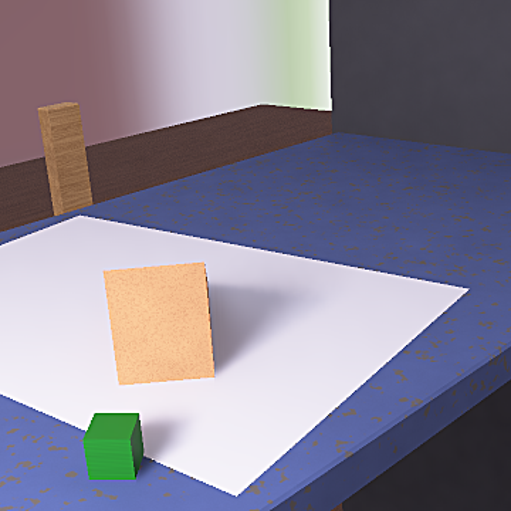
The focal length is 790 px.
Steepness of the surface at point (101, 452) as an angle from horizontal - 90°
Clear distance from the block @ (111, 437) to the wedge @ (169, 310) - 7.3 centimetres
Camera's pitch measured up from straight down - 69°
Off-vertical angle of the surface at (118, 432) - 89°
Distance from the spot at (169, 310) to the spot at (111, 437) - 10.6 centimetres
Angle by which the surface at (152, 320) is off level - 90°
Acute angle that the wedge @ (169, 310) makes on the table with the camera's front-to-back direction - 3°
